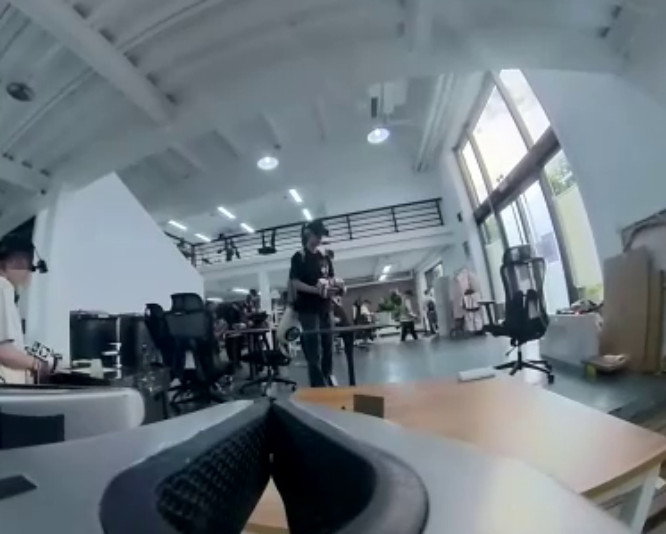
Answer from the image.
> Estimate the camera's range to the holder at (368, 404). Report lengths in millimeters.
605 millimeters
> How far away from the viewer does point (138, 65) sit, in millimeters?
1256 millimeters
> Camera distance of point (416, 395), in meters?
1.045 meters
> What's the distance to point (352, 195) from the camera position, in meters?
6.835 meters
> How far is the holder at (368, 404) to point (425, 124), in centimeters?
621.9 centimeters
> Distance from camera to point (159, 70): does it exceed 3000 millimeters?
Nope
